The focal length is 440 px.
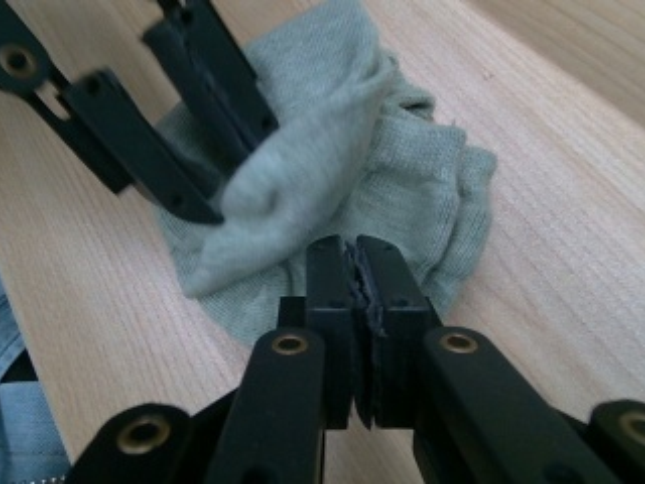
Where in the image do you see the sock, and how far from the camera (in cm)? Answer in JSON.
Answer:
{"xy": [359, 172], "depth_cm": 9.1}

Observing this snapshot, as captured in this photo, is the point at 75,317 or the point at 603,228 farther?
the point at 75,317

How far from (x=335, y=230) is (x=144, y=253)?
6.9cm

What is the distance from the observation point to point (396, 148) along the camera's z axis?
0.298 feet

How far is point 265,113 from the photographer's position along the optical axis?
92 millimetres

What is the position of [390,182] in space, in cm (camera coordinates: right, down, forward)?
(1.4, -1.2, 9.2)

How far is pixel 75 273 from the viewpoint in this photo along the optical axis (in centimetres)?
13.7

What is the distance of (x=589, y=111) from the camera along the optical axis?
11.9 cm

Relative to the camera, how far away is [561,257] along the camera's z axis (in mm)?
109

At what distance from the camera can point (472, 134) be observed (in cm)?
12.4

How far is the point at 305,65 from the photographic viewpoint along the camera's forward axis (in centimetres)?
10.9

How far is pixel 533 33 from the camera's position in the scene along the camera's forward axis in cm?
13.0

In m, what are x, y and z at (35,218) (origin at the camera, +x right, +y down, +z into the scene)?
(-0.099, -0.008, 0.147)

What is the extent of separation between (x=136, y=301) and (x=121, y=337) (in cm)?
1.1

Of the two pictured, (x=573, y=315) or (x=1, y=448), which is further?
(x=1, y=448)

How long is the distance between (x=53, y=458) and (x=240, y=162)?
0.141m

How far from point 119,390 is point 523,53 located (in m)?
0.151

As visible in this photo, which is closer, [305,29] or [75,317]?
[305,29]
